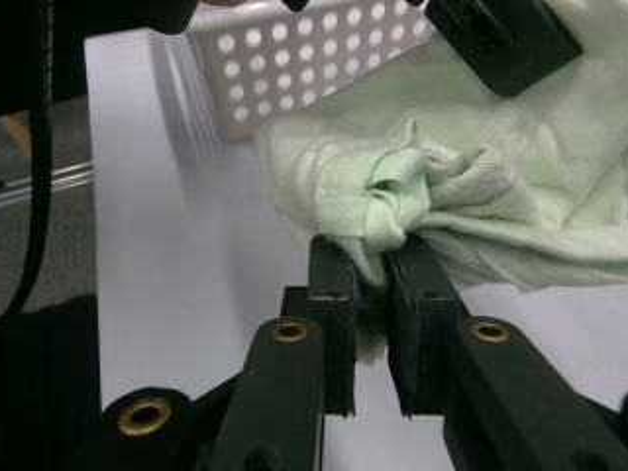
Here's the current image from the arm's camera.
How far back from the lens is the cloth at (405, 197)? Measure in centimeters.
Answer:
8.9 cm
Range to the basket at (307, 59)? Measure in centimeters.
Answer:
25.0 cm
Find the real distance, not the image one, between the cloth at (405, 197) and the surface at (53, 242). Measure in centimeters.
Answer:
123.4 cm
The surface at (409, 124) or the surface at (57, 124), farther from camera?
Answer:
the surface at (57, 124)
